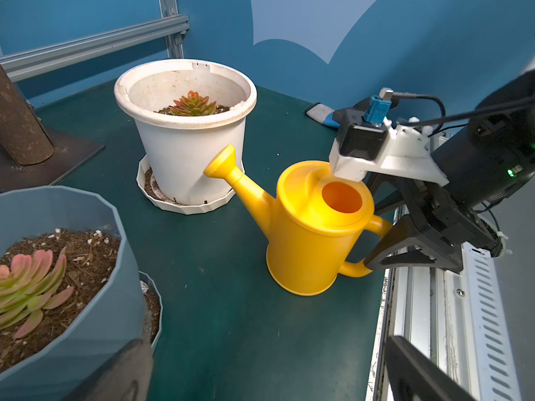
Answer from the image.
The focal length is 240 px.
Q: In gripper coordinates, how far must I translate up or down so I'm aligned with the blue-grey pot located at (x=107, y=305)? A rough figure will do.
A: 3 cm down.
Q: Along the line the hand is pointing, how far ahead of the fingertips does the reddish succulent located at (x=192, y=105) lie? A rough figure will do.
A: 26 cm.
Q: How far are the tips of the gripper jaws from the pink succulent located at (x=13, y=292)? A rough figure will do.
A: 18 cm.
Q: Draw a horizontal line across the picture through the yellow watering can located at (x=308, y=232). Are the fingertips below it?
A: Yes.
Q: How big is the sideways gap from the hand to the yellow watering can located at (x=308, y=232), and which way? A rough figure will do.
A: 4 cm to the right.
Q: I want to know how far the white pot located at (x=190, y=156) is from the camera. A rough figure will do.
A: 28 cm.
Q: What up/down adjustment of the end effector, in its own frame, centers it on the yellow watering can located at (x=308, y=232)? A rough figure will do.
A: 3 cm down.
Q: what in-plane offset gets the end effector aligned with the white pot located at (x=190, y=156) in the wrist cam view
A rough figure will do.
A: 9 cm to the left; 1 cm up.
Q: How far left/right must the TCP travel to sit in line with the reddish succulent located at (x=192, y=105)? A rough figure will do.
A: 10 cm to the left.
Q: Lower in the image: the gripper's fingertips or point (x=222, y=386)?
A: Point (x=222, y=386).
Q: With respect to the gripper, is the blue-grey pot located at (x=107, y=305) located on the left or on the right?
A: Left.
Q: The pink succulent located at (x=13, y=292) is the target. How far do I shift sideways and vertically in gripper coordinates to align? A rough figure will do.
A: 17 cm to the left; 3 cm down.
